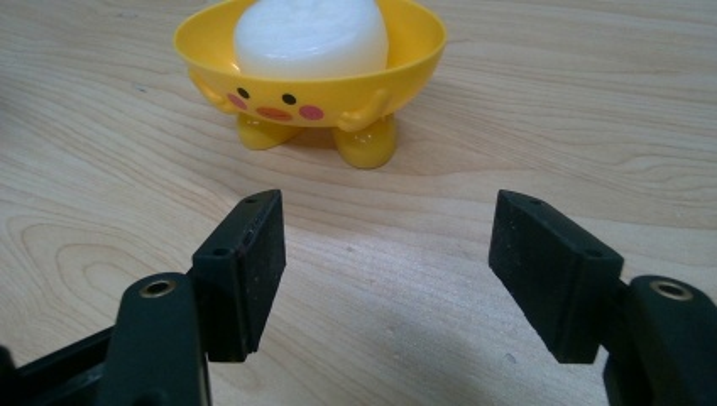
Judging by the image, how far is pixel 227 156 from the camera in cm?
19.8

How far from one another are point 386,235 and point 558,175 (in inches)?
3.28

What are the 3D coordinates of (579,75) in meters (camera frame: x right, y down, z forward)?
(0.123, -0.071, 0.204)

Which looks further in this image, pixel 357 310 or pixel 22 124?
pixel 22 124

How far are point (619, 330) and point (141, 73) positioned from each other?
306 mm

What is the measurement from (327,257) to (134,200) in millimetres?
110

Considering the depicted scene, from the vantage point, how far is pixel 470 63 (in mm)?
221

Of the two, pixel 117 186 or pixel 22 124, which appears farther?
pixel 22 124

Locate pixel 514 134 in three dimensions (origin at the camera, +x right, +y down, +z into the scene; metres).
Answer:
(0.078, -0.034, 0.183)

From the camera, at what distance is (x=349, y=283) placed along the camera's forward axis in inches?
5.77

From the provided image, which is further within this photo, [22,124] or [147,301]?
[22,124]

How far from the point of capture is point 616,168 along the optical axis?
0.163 m

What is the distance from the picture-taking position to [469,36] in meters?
0.239

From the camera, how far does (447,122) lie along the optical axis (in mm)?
194

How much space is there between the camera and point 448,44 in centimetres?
23.6

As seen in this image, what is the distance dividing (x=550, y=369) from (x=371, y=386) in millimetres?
59

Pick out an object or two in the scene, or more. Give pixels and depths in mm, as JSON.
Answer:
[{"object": "bowl", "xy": [308, 85], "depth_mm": 135}]

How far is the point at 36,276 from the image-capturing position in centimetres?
16.7
